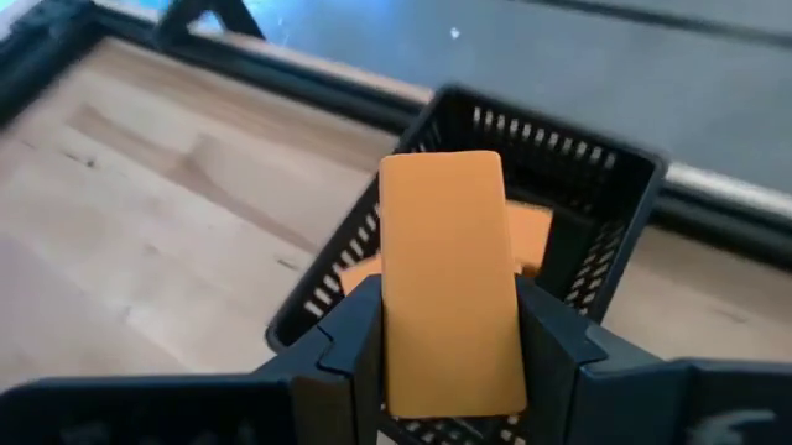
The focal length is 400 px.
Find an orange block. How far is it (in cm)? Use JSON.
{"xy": [446, 249], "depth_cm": 8.8}
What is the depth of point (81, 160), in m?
0.314
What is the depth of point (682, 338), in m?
0.190
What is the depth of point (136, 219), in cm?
27.8
